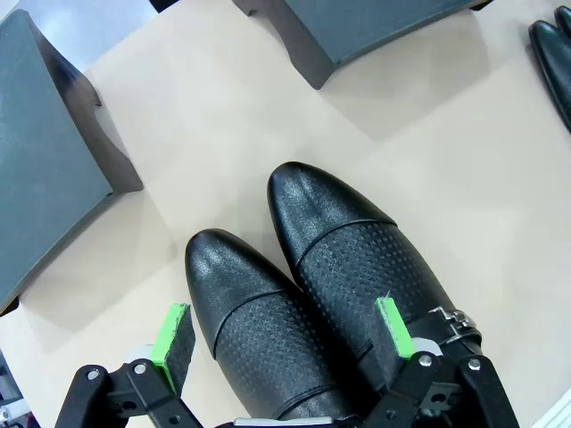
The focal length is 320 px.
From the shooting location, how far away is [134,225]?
0.28 metres

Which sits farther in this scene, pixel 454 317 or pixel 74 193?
pixel 74 193

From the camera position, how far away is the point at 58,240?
0.695 ft

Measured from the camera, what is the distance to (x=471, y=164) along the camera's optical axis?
9.87 inches

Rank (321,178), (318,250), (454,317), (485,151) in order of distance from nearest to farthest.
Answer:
(454,317) < (318,250) < (321,178) < (485,151)

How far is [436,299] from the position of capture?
0.18 meters

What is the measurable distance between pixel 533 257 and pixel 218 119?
1.039 ft

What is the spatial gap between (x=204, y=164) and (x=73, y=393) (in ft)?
0.73

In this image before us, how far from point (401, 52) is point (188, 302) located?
0.30m

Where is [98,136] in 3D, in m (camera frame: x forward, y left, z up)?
(0.245, 0.163, 0.072)

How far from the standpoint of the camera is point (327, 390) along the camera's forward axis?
0.16 metres

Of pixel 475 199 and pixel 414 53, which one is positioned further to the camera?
pixel 414 53

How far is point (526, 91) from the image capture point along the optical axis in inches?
9.95

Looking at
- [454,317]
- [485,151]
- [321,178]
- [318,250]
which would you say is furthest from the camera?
[485,151]

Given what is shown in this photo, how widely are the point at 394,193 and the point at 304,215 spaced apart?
87 millimetres

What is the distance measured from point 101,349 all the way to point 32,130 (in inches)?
8.39

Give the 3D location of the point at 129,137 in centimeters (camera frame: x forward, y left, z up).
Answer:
(28.7, 15.3, 8.0)

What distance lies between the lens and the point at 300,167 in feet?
0.77

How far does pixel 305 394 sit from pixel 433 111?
250 millimetres

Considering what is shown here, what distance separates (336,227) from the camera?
21.1cm

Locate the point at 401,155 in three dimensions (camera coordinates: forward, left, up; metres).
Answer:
(0.258, -0.099, 0.054)

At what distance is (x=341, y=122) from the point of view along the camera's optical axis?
267 millimetres

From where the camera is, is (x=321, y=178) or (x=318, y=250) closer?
(x=318, y=250)
